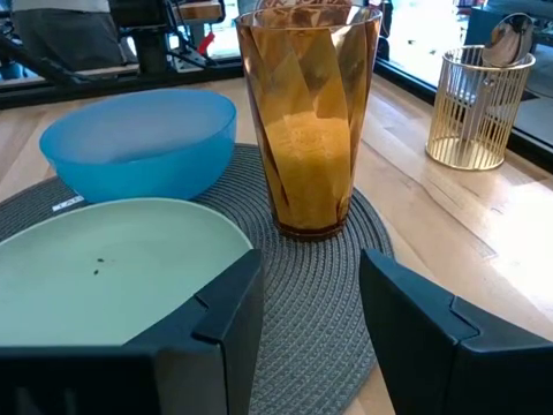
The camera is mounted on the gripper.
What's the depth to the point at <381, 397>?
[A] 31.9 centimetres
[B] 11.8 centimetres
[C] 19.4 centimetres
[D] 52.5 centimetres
C
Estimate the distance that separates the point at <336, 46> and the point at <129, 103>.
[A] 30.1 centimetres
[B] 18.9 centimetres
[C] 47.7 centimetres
A
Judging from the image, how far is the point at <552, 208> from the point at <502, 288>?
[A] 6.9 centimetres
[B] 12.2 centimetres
B
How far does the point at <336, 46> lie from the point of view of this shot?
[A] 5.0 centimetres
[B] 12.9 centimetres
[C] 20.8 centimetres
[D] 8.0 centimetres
C
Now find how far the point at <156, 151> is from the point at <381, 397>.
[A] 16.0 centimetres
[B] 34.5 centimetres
B
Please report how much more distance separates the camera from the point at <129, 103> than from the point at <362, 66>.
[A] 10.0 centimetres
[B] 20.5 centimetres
B
